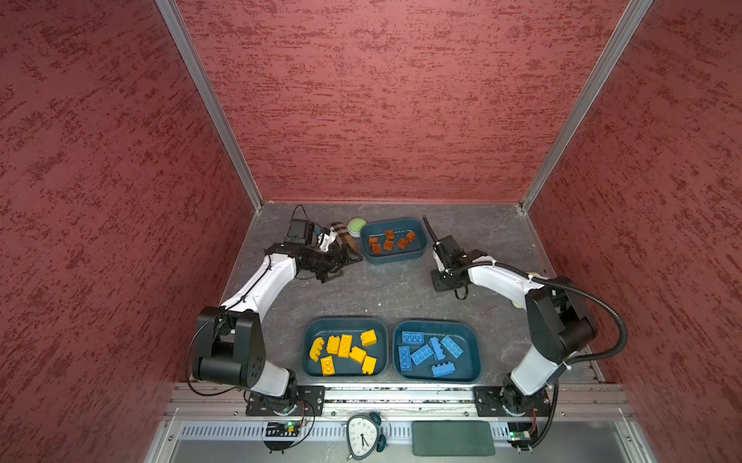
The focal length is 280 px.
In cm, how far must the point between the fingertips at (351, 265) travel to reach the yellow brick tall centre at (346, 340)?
22.7
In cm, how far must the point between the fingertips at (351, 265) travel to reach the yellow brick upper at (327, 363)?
28.7
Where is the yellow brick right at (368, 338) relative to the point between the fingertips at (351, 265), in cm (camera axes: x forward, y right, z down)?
-1.7, 5.4, 21.6
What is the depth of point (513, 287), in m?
0.556
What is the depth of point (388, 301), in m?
0.946
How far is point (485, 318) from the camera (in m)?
0.918
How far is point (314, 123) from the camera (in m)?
0.984
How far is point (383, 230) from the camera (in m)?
1.120
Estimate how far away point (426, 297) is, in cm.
96.1
